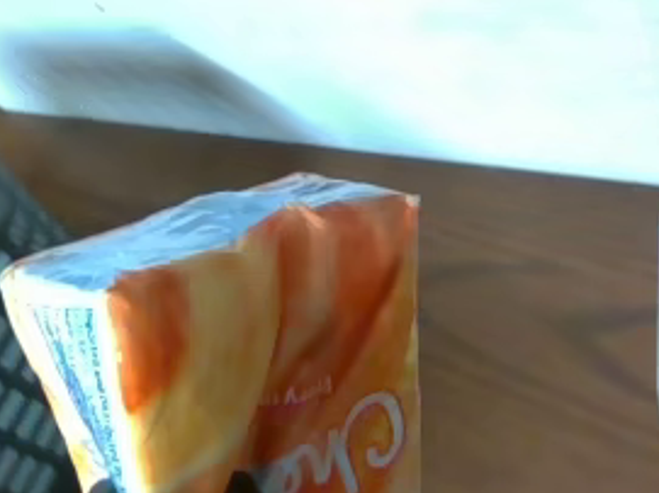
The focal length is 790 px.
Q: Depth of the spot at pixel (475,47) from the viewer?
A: about 47.5 centimetres
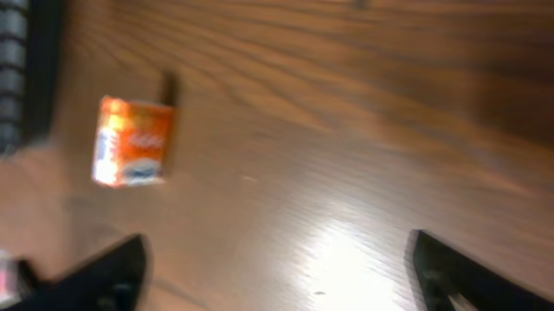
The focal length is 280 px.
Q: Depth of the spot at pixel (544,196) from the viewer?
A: about 12.6 centimetres
